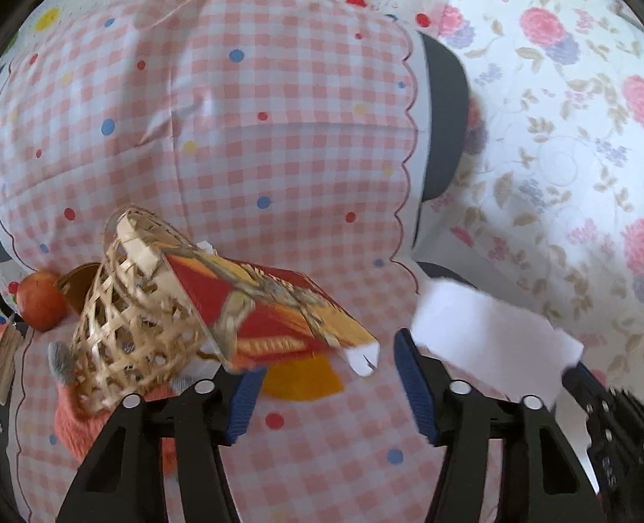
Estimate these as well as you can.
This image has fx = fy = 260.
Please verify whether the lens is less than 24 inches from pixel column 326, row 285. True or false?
true
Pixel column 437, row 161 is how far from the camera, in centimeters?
32.5 centimeters
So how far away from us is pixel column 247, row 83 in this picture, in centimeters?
19.9 centimeters
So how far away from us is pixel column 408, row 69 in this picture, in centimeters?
25.3 centimeters
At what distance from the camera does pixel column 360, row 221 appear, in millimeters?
342 millimeters
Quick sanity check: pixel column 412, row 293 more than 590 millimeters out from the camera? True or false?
false
